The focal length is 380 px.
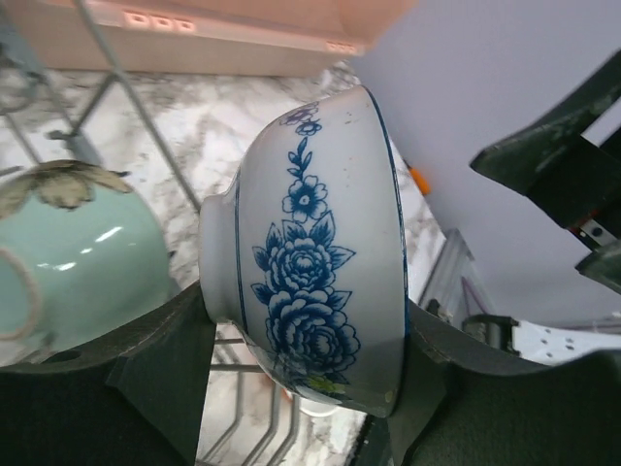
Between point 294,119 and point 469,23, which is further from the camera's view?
point 469,23

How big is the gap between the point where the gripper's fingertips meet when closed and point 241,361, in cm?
27.7

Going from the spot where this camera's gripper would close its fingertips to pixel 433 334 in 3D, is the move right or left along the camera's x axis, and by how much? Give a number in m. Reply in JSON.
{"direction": "right", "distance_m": 0.035}

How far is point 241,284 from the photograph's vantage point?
106 millimetres

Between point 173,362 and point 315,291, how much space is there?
1.65 inches

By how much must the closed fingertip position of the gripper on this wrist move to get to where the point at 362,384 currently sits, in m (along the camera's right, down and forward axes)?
(0.020, 0.021, -0.047)

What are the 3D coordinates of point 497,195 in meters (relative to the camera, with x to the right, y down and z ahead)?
(0.360, -0.083, 0.742)

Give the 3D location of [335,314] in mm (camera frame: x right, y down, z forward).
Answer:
(5, 19, 94)

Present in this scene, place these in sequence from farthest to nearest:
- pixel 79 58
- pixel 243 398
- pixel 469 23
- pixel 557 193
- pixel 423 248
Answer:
pixel 423 248 > pixel 469 23 > pixel 243 398 > pixel 79 58 > pixel 557 193

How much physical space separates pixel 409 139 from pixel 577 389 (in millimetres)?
766

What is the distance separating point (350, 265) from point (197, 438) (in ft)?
0.259

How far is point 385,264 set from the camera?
0.293 feet

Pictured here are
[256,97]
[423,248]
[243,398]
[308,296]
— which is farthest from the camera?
[423,248]

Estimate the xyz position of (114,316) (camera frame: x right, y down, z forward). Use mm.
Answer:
(-108, 43, 206)

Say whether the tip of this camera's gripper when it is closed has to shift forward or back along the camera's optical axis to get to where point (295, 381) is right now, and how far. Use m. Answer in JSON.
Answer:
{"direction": "back", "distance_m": 0.041}

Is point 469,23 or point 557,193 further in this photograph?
point 469,23

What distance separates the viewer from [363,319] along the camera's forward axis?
9.3 cm

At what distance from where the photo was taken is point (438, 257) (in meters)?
0.755

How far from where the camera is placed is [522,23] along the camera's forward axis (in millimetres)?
568

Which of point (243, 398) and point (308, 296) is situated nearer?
point (308, 296)

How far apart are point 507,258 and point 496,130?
0.947 feet

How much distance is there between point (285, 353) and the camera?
0.336 ft

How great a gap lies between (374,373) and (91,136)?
13.75 inches

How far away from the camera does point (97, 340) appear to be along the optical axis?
87 mm

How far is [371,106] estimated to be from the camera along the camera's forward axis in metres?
0.103

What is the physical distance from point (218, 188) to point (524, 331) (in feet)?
1.474

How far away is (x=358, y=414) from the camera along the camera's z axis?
0.496 m
